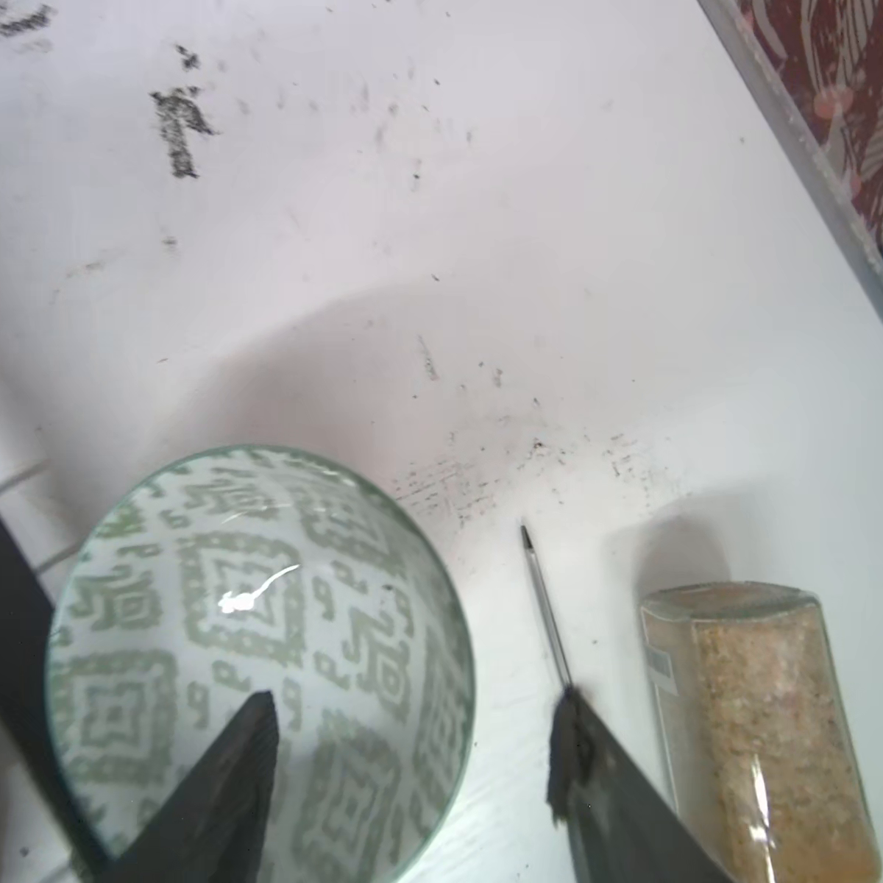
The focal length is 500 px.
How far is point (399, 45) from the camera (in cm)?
25.6
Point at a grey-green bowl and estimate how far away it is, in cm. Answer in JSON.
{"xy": [260, 650], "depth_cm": 17.8}
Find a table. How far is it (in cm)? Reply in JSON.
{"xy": [477, 267], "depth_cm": 23.8}
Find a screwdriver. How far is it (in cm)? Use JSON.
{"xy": [547, 611], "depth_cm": 21.0}
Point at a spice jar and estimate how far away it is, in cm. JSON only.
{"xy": [760, 727], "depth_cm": 16.4}
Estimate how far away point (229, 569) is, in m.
0.175
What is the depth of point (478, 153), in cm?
24.9
